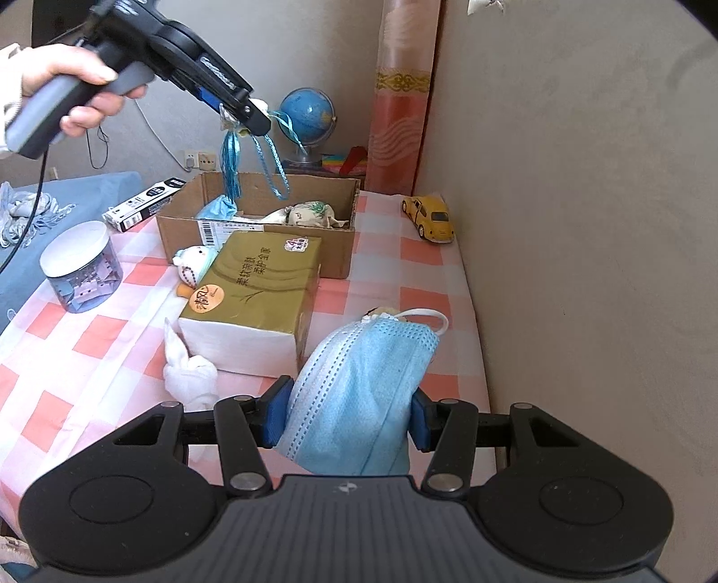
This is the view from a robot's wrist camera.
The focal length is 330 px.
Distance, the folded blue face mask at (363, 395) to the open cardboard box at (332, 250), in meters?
0.245 metres
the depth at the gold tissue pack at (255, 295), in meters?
0.256 metres
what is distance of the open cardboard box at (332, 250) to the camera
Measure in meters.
0.345 metres
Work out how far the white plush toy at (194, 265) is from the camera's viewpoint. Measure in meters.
0.314 metres
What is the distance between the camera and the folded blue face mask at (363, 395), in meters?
0.118 metres
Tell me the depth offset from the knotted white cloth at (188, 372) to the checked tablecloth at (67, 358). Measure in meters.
0.035 metres
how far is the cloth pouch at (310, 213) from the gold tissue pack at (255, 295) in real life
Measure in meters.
0.188 metres
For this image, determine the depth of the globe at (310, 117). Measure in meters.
1.003 metres
